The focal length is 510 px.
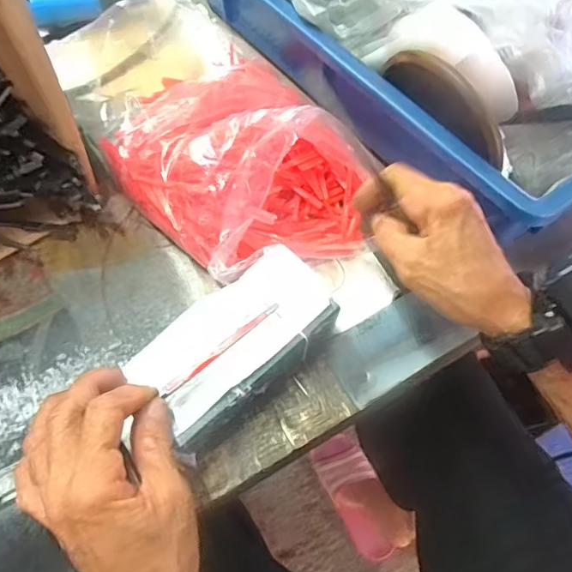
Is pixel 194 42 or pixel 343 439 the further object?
pixel 343 439

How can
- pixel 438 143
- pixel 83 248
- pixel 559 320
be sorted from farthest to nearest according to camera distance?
1. pixel 83 248
2. pixel 438 143
3. pixel 559 320

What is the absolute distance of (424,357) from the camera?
0.351m

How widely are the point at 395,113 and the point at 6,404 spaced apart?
33.5 centimetres

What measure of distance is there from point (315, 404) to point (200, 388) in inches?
3.30

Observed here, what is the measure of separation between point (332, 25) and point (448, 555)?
1.502ft

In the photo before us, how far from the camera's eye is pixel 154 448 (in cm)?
25.3

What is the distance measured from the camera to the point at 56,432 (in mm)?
247

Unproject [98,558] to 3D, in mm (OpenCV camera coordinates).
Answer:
(-81, 118, 220)

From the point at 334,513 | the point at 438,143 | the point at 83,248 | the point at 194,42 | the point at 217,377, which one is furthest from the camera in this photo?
the point at 334,513

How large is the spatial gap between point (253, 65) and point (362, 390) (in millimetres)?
293

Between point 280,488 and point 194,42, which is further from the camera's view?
point 280,488

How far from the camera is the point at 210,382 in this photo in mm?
304

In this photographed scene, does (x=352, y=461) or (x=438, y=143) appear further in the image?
(x=352, y=461)

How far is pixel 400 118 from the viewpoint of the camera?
0.369 meters

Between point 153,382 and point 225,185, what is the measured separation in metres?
0.136

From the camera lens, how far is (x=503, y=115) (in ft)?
1.285

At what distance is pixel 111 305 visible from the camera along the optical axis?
0.368m

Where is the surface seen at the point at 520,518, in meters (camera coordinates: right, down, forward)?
(0.197, 0.195, 0.425)

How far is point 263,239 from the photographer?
1.234 feet

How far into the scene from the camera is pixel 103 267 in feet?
1.257

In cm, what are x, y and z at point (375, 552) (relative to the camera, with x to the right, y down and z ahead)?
(14.8, 44.3, 84.1)

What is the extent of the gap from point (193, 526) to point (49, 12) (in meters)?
0.482
